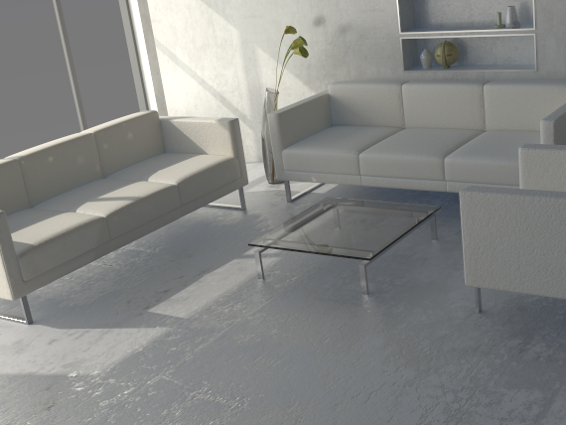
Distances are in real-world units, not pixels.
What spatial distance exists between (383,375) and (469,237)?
2.30 feet

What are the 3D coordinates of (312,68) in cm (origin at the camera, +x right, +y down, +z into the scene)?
(21, -103, 631)

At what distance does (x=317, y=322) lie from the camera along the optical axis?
4.00m

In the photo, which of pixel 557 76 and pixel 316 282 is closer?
pixel 316 282

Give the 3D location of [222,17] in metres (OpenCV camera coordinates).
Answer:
(-0.44, -1.45, 6.62)

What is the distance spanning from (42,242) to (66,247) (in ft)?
0.45

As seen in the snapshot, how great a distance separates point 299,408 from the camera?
331 cm

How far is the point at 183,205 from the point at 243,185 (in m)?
0.57

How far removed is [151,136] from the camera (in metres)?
5.83

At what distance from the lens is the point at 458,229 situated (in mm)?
4874

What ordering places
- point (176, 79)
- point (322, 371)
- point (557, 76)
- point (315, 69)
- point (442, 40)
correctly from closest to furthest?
point (322, 371)
point (557, 76)
point (442, 40)
point (315, 69)
point (176, 79)

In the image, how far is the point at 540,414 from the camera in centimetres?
303

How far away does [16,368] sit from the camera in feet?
13.1

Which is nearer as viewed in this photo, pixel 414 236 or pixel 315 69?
pixel 414 236

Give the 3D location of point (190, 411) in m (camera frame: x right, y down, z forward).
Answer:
(-0.36, 0.77, 3.41)

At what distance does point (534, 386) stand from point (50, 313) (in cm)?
250

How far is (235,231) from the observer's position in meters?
5.35

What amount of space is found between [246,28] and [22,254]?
285 cm

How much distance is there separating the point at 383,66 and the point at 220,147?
1.26 m

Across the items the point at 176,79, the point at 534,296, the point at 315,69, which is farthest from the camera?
the point at 176,79

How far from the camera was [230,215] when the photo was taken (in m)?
5.66

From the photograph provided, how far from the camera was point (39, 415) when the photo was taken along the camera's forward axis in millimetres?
3550

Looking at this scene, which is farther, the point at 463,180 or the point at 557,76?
the point at 557,76
